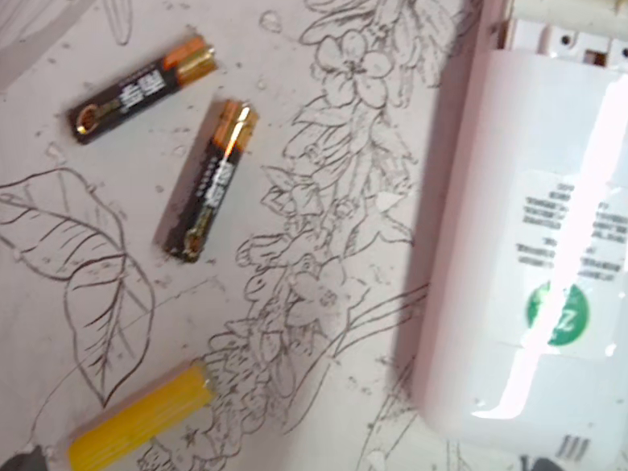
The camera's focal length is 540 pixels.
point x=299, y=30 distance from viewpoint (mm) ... 151
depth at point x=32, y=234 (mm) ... 152
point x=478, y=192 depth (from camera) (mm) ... 147
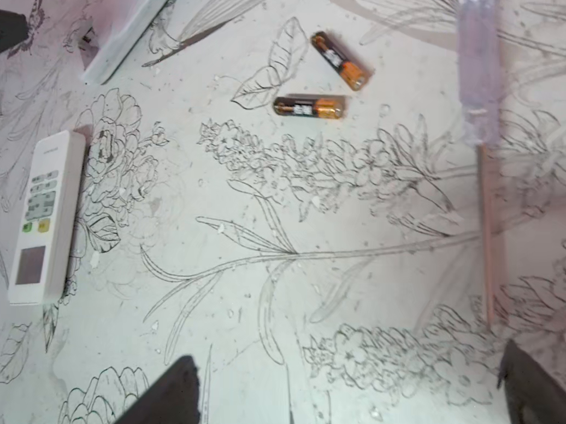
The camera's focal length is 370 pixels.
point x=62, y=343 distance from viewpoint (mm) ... 325
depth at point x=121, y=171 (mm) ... 317
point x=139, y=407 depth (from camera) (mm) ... 86
